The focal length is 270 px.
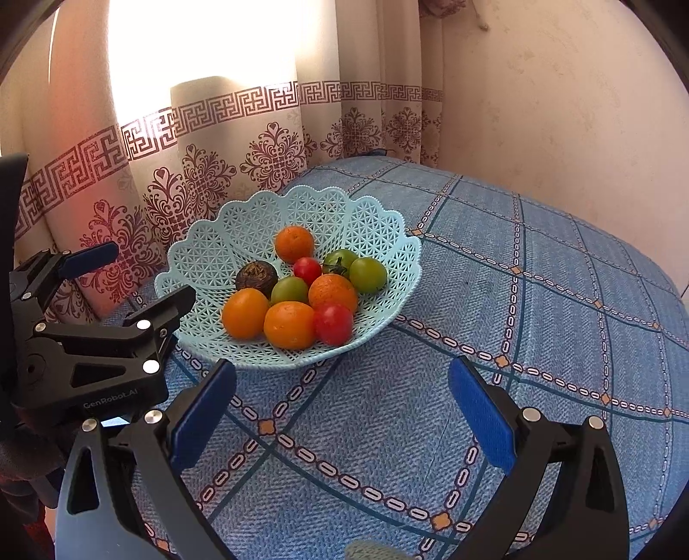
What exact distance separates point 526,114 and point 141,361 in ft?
3.891

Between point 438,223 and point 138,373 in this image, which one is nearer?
point 138,373

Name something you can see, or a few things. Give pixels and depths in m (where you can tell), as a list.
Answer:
- pale blue lattice basket [203, 245]: 0.237 m
- plain wall [560, 107]

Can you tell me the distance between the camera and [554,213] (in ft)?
1.210

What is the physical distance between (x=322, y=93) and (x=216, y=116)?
0.216m

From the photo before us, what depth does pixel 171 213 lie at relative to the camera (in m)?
0.270

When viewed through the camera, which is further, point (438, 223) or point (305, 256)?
point (438, 223)

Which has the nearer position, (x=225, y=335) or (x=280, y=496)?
(x=280, y=496)

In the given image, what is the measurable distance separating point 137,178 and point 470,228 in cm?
41.5

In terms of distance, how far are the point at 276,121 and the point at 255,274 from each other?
0.308m

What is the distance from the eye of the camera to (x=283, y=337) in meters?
0.176

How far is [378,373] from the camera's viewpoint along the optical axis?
0.584ft

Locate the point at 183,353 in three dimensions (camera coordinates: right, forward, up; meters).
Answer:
(-0.132, 0.188, -0.058)

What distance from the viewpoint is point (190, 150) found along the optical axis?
1.092 ft

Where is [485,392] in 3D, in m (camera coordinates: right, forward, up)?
(0.050, 0.077, -0.037)

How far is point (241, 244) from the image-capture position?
26.5 centimetres

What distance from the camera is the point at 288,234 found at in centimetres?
24.6

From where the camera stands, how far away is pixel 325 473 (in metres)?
0.129
